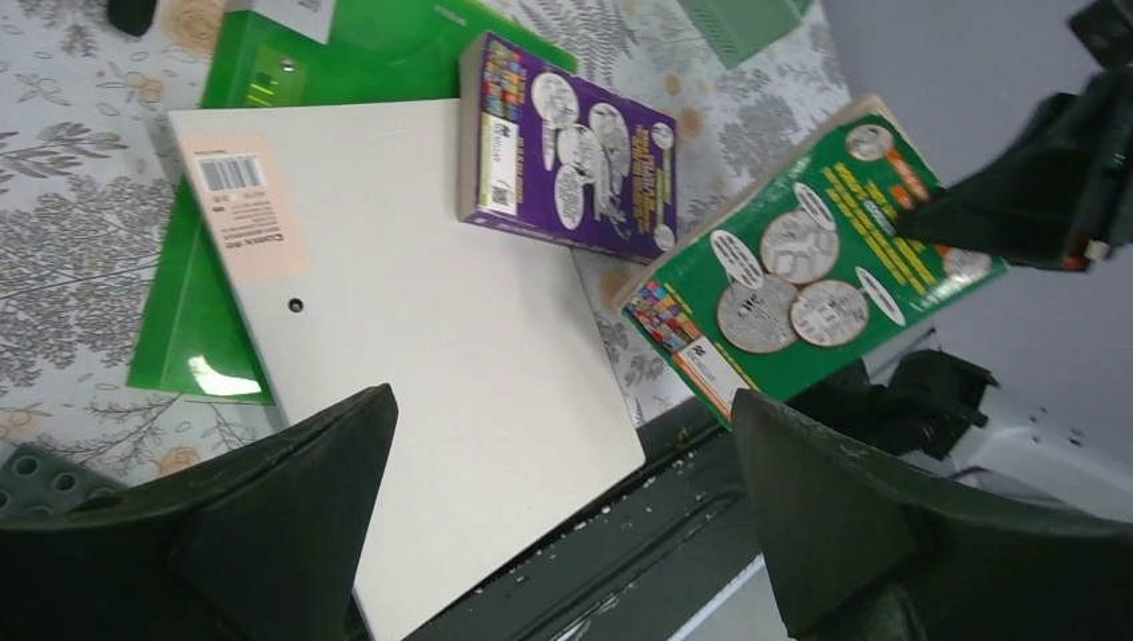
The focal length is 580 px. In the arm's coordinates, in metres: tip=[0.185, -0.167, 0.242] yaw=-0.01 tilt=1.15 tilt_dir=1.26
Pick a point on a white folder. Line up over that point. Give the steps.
White folder: at (442, 314)
Going straight down, the gripper lands at: (343, 417)
Gap right in the picture ≈ 0.053 m
Gap up in the picture ≈ 0.068 m
Picture right, in the arm's axes = (cos(yaw), sin(yaw)) = (cos(-0.01), sin(-0.01)) = (1.000, -0.010)
Picture up, in the arm's axes = (-sin(yaw), cos(yaw)) = (0.010, 1.000)
Move = gap right · picture right + gap up · picture up = 0.053 · (1.000, -0.010) + 0.068 · (0.010, 1.000) = (0.054, 0.067) m
Goal = tip + move = (0.185, -0.167) + (0.054, 0.067) = (0.239, -0.100) m
Distance to move = √(0.054² + 0.067²) = 0.086 m
Lined up before the move (within 0.02 m)? 0.086 ≥ 0.02, so no
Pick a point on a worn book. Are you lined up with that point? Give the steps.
Worn book: at (792, 283)
Going straight down, the gripper lands at: (343, 417)
Gap right in the picture ≈ 0.225 m
Gap up in the picture ≈ 0.083 m
Picture right, in the arm's axes = (cos(yaw), sin(yaw)) = (cos(-0.01), sin(-0.01)) = (1.000, -0.010)
Picture up, in the arm's axes = (-sin(yaw), cos(yaw)) = (0.010, 1.000)
Move = gap right · picture right + gap up · picture up = 0.225 · (1.000, -0.010) + 0.083 · (0.010, 1.000) = (0.226, 0.081) m
Goal = tip + move = (0.185, -0.167) + (0.226, 0.081) = (0.411, -0.086) m
Distance to move = √(0.226² + 0.081²) = 0.240 m
Lined up (within 0.02 m)? 0.240 ≥ 0.02, so no
